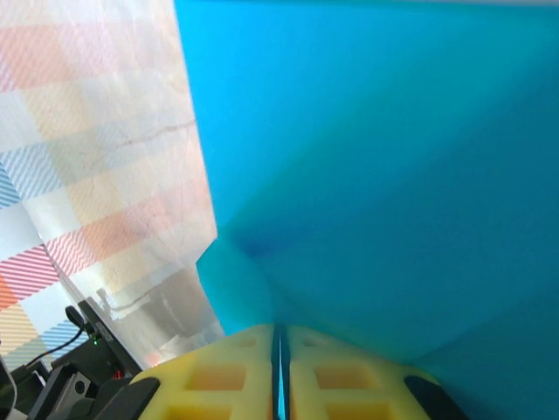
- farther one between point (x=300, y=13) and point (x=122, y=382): Point (x=122, y=382)
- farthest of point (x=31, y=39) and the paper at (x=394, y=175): Point (x=31, y=39)
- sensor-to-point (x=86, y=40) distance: 11.0 centimetres
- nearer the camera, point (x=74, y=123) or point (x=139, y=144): Point (x=139, y=144)
